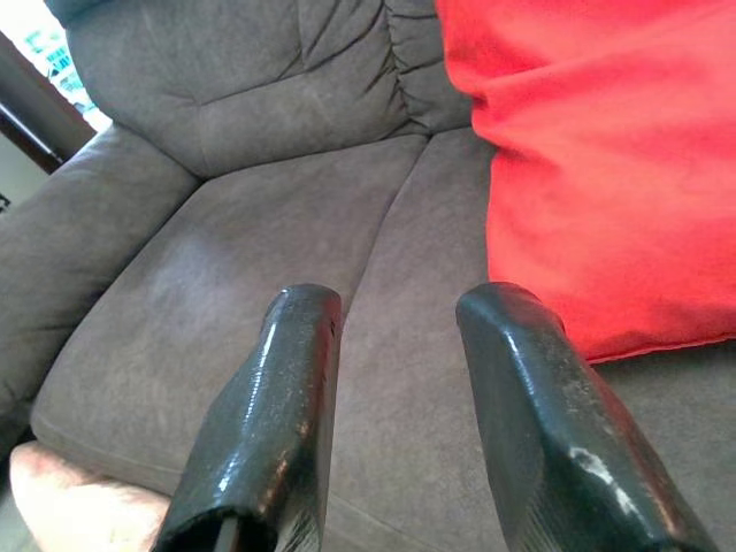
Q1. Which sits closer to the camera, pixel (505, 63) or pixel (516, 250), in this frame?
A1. pixel (516, 250)

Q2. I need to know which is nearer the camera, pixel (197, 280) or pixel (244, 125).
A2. pixel (197, 280)

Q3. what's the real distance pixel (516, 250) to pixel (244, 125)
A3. 61.0 cm

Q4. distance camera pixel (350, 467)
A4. 40.3 cm

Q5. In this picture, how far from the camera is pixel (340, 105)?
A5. 71.5 cm

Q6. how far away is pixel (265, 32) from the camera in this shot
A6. 70.3 cm

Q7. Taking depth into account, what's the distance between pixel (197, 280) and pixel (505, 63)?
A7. 45.9 cm

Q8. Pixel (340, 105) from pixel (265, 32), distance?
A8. 15.6 cm

